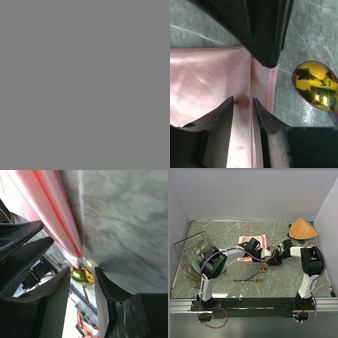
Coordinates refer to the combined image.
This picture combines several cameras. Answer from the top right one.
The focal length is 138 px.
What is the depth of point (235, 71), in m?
0.159
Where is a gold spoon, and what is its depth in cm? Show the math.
Position in the image: (317, 85)
Endpoints: (311, 105), (337, 79)
Apparent size = √((337 - 311)² + (105 - 79)²) = 37 px
Physical size ≈ 3.6 cm
Distance from the camera = focal length · physical size / apparent size = 138 · 3.6 / 37 = 13.4 cm
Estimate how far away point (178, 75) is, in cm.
16.9
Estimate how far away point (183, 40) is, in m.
0.164
